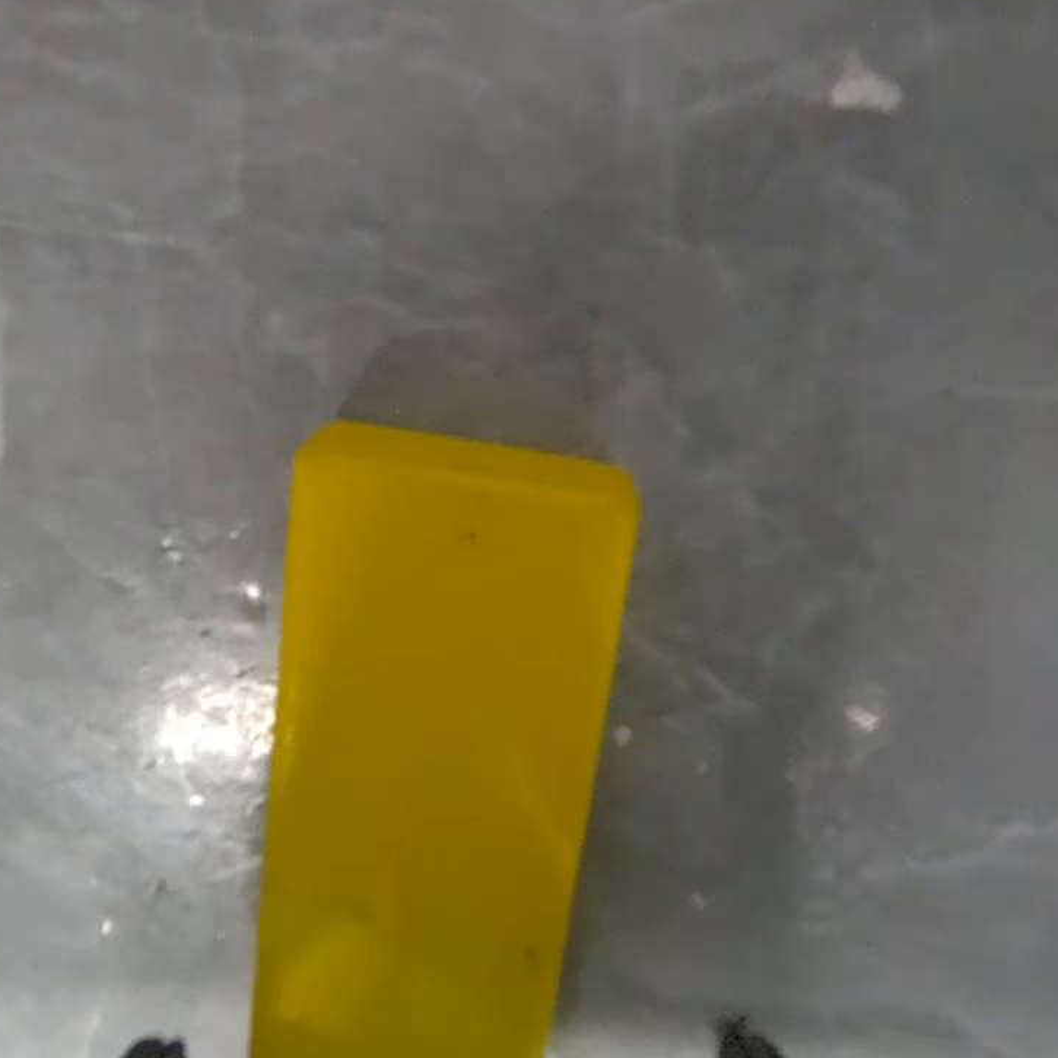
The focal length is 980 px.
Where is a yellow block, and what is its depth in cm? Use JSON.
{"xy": [458, 546], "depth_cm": 8.2}
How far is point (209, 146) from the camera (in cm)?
9.1
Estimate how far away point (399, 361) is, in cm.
9.5
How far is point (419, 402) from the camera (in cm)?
9.6
